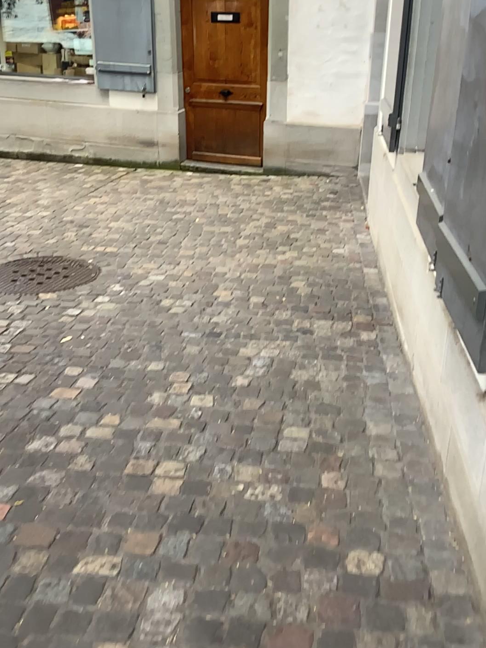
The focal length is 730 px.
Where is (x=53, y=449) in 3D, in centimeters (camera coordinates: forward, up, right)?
(264, -44, -67)

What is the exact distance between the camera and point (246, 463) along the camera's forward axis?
253 cm

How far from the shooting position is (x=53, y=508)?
2326mm

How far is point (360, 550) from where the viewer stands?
6.91ft

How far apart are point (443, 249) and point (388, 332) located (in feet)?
4.24

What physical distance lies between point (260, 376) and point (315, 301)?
0.94 metres

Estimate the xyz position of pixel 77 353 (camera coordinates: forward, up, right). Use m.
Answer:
(3.46, -0.13, -0.77)

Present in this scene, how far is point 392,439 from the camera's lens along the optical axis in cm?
267

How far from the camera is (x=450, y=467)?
226cm

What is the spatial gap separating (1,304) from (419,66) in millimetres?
2674

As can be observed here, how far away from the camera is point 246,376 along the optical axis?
125 inches

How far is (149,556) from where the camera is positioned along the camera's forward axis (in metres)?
2.10

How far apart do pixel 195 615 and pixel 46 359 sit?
1.78 meters

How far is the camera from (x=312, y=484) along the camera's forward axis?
241 centimetres

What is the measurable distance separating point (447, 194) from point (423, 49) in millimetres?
2124

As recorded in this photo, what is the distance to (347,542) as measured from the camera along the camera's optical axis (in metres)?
2.13

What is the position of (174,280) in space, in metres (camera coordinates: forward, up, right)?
(4.37, 0.26, -0.41)
